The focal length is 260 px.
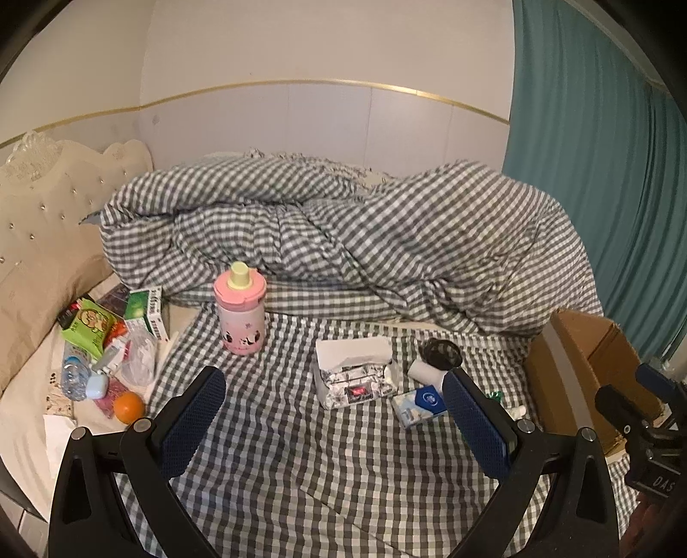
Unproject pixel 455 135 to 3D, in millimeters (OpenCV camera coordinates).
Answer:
(588, -761, 1007)

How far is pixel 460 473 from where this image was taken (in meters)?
0.271

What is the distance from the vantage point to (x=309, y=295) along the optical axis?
0.498 metres

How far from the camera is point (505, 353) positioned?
0.462 meters

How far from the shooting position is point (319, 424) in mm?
334

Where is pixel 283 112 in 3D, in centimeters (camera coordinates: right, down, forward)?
(-23.8, -86.3, 102.5)

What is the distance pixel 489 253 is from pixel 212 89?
1427mm

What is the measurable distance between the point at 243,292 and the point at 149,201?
283 mm

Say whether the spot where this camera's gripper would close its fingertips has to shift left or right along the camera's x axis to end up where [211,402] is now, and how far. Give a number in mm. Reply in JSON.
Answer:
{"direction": "left", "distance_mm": 48}

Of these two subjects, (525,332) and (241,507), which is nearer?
(241,507)

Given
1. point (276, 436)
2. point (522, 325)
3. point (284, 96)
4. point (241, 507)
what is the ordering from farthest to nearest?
1. point (284, 96)
2. point (522, 325)
3. point (276, 436)
4. point (241, 507)

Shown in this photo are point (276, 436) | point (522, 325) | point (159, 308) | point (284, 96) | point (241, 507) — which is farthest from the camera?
point (284, 96)

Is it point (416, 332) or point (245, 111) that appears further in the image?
point (245, 111)

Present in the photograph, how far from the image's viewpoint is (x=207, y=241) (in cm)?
48.3

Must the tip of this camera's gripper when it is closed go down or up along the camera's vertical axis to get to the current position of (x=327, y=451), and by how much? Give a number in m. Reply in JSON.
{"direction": "down", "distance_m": 0.169}

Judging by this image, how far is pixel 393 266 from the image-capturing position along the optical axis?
46.2 centimetres

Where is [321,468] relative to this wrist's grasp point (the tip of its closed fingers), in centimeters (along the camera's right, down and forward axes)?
(-1.5, 18.5, 15.3)

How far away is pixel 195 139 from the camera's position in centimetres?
110.0

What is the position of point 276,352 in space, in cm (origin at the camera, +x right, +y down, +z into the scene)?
(-10.1, 10.3, 45.7)

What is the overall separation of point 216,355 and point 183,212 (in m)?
0.296

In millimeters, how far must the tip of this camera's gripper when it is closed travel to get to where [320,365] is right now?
237

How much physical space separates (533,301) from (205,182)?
2.270 ft

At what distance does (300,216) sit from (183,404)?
465 millimetres

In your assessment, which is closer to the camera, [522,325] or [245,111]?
[522,325]

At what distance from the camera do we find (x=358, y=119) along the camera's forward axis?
3.370ft

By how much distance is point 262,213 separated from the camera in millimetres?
494

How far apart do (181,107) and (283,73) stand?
23.45 inches
